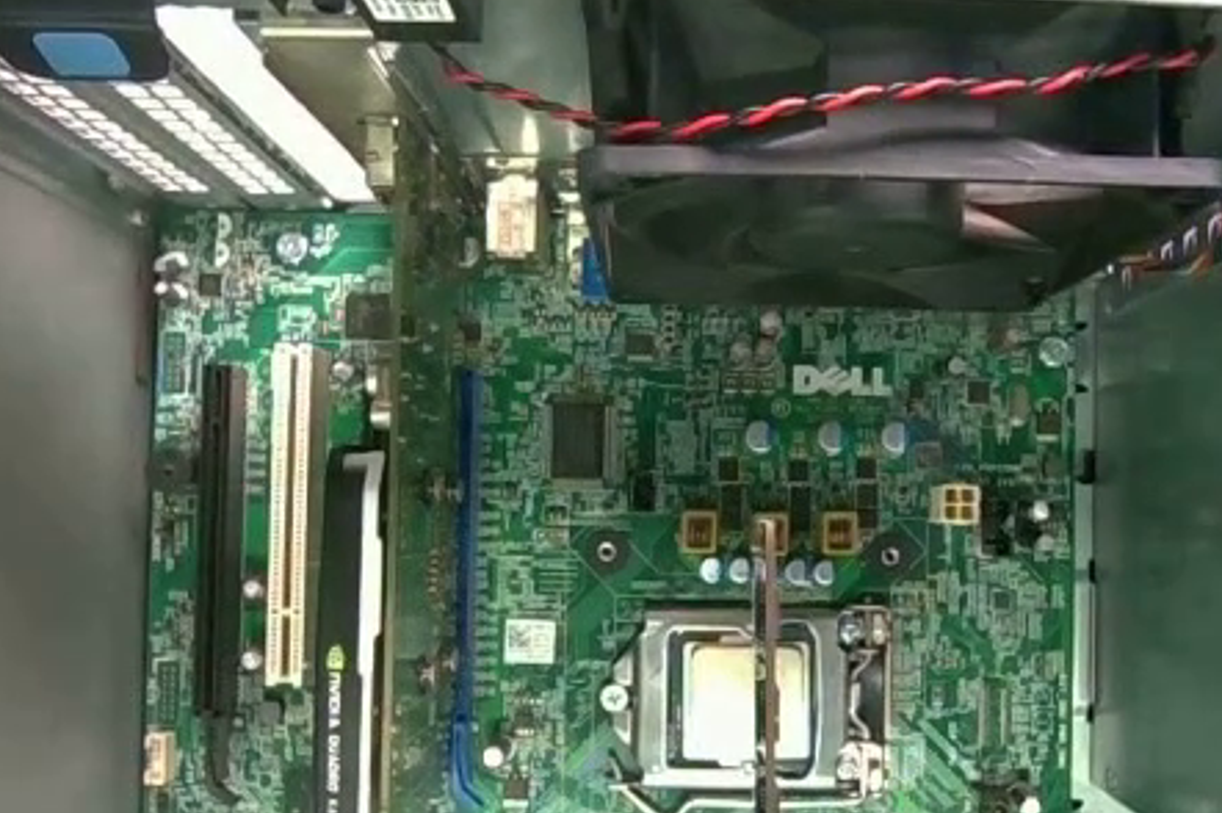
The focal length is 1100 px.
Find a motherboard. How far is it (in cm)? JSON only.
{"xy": [463, 493], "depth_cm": 27.3}
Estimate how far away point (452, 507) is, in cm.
26.6
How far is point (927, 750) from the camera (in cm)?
29.2
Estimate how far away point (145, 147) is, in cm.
24.2
